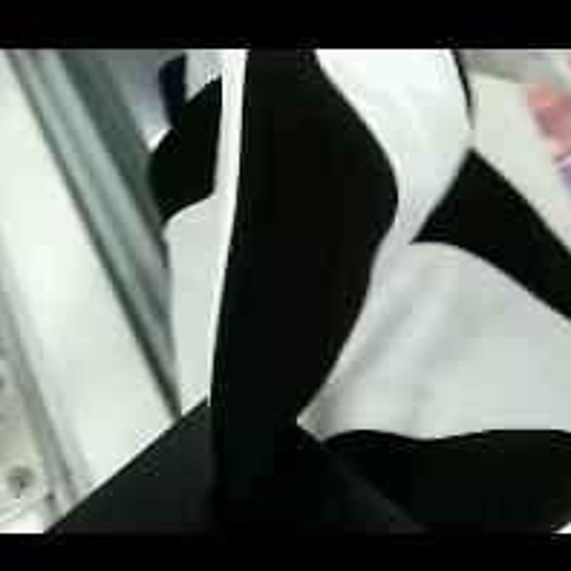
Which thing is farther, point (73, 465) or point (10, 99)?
point (10, 99)

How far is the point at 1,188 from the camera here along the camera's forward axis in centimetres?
52.7

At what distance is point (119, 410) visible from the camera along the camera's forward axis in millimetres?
422

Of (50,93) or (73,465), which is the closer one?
(73,465)

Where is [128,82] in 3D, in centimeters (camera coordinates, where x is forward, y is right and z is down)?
(55.6, -13.2, -17.0)

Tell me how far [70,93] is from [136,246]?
0.177m

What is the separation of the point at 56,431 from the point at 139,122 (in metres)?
0.256

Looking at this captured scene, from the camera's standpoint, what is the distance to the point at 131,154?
521 mm

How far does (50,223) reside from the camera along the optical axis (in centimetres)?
50.2

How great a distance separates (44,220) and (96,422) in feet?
0.575

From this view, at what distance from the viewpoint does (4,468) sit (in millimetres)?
405

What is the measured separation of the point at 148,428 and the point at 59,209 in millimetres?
199

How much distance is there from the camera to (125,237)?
0.486 metres

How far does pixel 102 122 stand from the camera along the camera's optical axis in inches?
21.38

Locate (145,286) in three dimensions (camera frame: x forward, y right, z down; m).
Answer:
(0.462, -0.099, 0.001)

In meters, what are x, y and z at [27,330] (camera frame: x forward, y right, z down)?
(0.461, -0.185, 0.032)

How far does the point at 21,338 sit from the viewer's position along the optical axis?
458 mm

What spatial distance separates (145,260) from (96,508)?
1.125 ft

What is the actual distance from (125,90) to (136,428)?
11.47 inches

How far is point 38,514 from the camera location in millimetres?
395
